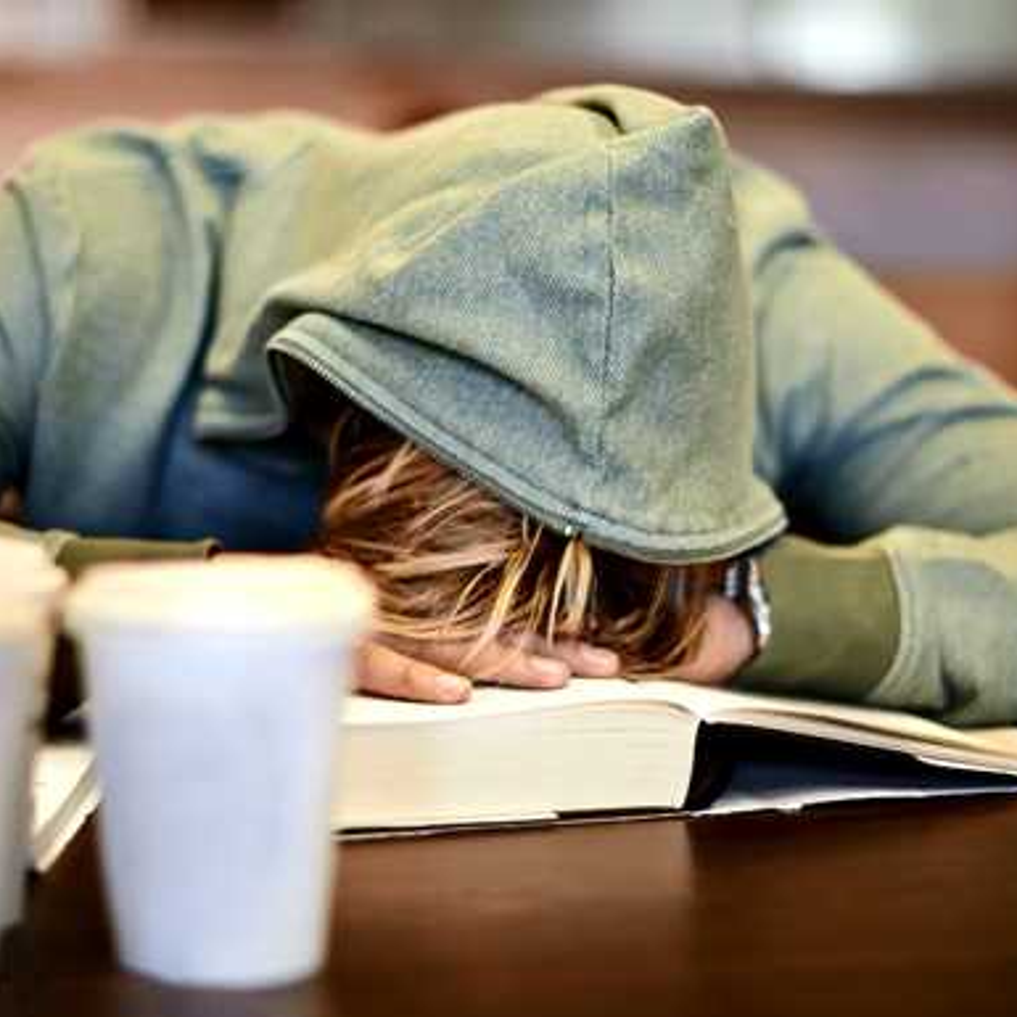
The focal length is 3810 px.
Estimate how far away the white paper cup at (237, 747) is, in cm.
101.6
